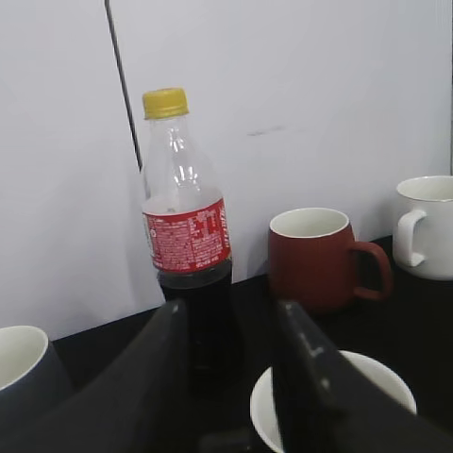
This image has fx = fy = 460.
(1) Do you need to move left to be aligned with the black cup @ x=17, y=409? Yes or no?
Solution: Yes.
(2) Distance the end effector must still advance to draw level with the black cup @ x=17, y=409?
Solution: Around 12 centimetres to go.
(3) By how much, and which way, is the cola bottle @ x=190, y=245 off to the side of the gripper?
Solution: Something like 2 centimetres left.
(4) In the wrist camera, up or down from the end effector centerline, how far is the black cup @ x=17, y=409?
Solution: 14 centimetres down relative to the gripper axis.
